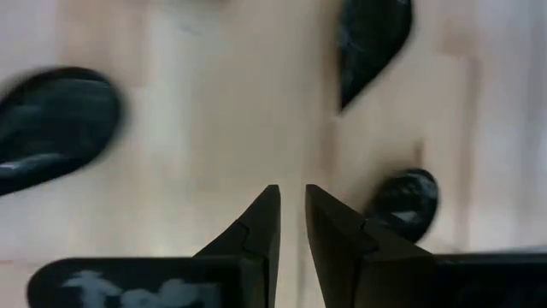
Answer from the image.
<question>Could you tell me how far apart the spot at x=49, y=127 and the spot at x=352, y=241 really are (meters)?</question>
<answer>0.147 m.</answer>
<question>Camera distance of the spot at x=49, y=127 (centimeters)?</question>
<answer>13.2 cm.</answer>
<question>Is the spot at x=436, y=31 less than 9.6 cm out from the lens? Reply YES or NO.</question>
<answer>NO.</answer>
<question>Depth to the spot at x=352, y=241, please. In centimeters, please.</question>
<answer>6.4 cm.</answer>
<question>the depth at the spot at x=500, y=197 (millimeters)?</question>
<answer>209 mm.</answer>
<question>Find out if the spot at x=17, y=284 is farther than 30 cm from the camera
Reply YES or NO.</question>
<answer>NO.</answer>
